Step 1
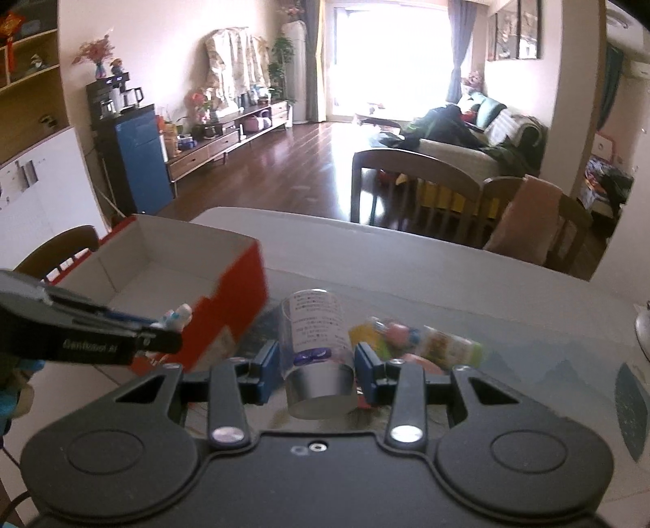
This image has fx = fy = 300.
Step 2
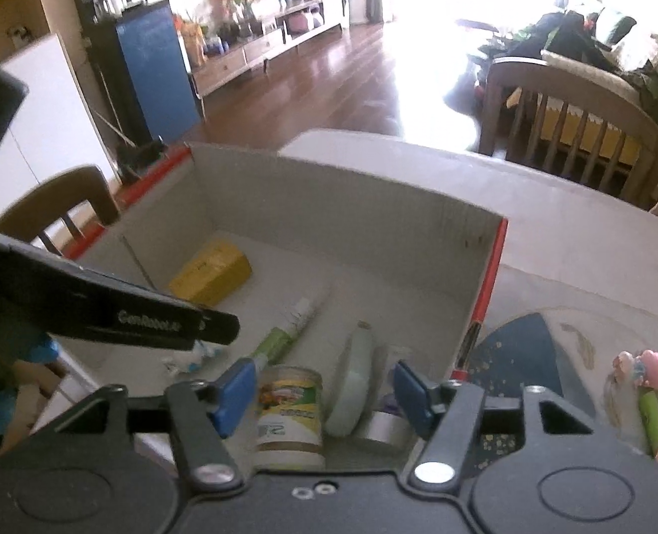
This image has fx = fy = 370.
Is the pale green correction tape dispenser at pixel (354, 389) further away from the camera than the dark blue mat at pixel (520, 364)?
nope
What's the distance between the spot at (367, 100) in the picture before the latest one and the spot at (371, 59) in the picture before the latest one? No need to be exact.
approximately 69cm
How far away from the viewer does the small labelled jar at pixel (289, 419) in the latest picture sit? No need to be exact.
approximately 21cm
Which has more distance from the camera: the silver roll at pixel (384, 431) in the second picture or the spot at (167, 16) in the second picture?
the spot at (167, 16) in the second picture
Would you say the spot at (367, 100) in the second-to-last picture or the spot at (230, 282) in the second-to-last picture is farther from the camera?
the spot at (367, 100) in the second-to-last picture
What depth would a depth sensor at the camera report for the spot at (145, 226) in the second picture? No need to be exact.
approximately 31cm
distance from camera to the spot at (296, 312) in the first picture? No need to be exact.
approximately 15cm
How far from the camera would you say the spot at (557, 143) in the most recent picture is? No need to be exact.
approximately 78cm
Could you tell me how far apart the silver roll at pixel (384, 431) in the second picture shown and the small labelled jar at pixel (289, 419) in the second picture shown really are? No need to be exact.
approximately 6cm
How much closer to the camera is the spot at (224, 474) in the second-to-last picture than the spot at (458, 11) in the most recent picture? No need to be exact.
248cm
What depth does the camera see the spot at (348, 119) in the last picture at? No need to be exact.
approximately 215cm
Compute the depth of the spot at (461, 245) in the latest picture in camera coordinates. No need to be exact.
approximately 26cm
